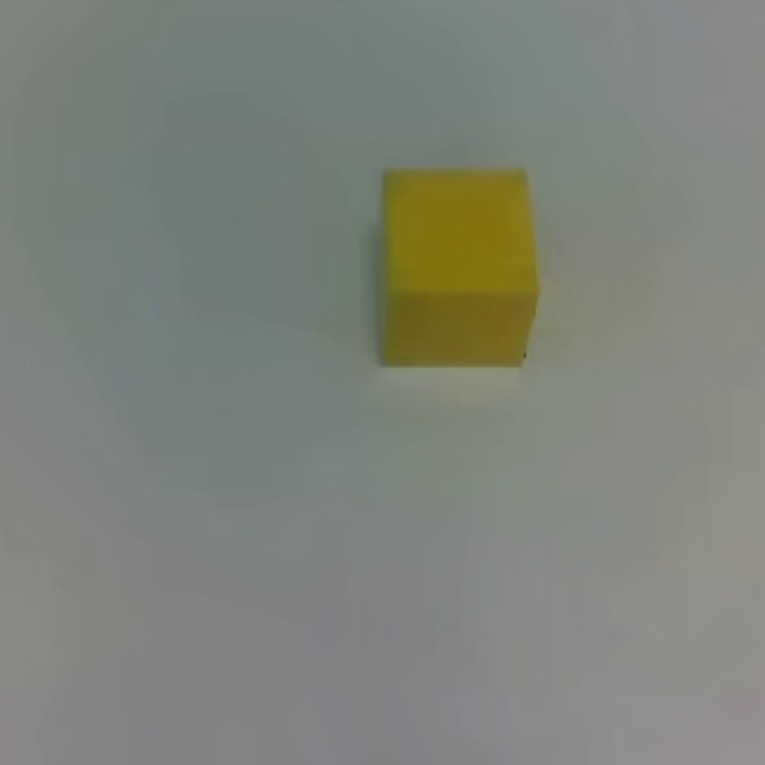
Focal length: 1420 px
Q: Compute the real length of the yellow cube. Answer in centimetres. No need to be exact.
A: 6 cm.
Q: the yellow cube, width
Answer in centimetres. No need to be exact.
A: 4 cm.
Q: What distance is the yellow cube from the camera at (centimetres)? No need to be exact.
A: 36 cm.
